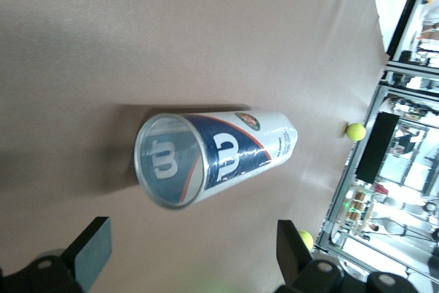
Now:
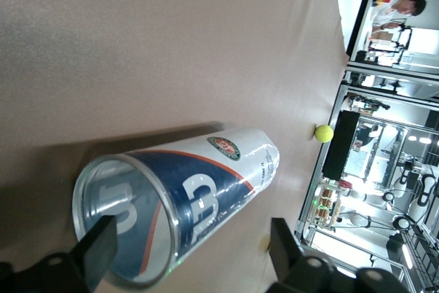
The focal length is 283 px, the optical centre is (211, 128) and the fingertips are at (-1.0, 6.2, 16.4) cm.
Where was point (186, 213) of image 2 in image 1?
[214, 157]
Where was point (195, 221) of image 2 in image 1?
[220, 164]
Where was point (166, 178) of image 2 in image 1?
[203, 132]
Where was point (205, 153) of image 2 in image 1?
[232, 121]
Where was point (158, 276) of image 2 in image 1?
[189, 201]
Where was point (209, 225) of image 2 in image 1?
[231, 172]
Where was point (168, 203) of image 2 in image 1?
[203, 149]
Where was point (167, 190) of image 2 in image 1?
[203, 140]
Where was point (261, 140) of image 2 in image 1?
[283, 122]
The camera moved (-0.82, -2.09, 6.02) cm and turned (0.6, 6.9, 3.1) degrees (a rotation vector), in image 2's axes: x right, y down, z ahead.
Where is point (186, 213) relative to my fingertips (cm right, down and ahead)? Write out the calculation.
In image 1: (214, 157)
Lens distortion: small
Corrected for the turn = (214, 157) rotated by (-0.6, -6.9, -3.1) degrees = (181, 161)
Disparity in y = 161 - 213 = -52 px
Pixels from centre = 161 - 128 = 33 px
Depth = (focal length * move down - pixels from centre * move ahead) / disparity = (283 * (-2.09) - 33 * 6.02) / (-52) = (-591.47 - 198.66) / (-52) = -790.13 / (-52) = 15.2 cm
Right of the camera = (x - centre x) * depth / focal length = (186 - 211) * 15.2 / 283 = -1.3 cm
Down from the camera = (y - centre y) * depth / focal length = (213 - 128) * 15.2 / 283 = 4.6 cm
From the fingertips = (right, down, depth) - fingertips = (-1.3, 4.6, 15.2) - (-1.0, 6.2, 16.4) = (-0.3, -1.6, -1.2) cm
If I closed now, would that point be between the fingertips? maybe
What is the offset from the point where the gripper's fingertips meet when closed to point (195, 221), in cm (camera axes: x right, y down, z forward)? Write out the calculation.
In image 1: (220, 164)
Lens distortion: small
Corrected for the turn = (220, 164) rotated by (-0.6, -6.9, -3.1) degrees = (188, 168)
Disparity in y = 168 - 221 = -53 px
Pixels from centre = 168 - 128 = 40 px
Depth = (focal length * move down - pixels from centre * move ahead) / disparity = (283 * (-2.09) - 40 * 6.02) / (-53) = (-591.47 - 240.8) / (-53) = -832.27 / (-53) = 15.7 cm
Right of the camera = (x - centre x) * depth / focal length = (195 - 211) * 15.7 / 283 = -0.9 cm
Down from the camera = (y - centre y) * depth / focal length = (221 - 128) * 15.7 / 283 = 5.2 cm
From the fingertips = (right, down, depth) - fingertips = (-0.9, 5.2, 15.7) - (-1.0, 6.2, 16.4) = (0.1, -1.0, -0.7) cm
If I closed now, would that point be between the fingertips? maybe
